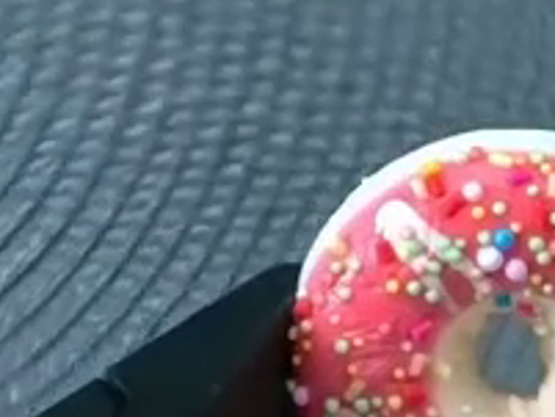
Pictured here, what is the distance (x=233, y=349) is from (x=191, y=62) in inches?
3.07

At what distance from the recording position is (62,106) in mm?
152

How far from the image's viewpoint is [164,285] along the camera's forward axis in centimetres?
15.8

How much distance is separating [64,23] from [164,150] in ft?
0.083

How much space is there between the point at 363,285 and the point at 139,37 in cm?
7.8

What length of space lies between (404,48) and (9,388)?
3.43 inches

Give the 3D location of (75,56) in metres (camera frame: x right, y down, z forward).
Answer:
(-0.031, -0.025, 0.150)

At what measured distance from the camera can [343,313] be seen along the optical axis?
0.289ft

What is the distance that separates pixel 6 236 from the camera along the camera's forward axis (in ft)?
0.509

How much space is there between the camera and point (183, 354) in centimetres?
8.2

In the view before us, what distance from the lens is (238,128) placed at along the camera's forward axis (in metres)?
0.153

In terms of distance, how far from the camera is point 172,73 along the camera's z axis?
15.1 cm

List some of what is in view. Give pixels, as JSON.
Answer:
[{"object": "pink sprinkled donut", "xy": [509, 357]}]

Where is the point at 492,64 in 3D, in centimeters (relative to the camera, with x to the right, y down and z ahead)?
(3.8, -2.5, 15.2)

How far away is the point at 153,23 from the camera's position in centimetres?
14.9
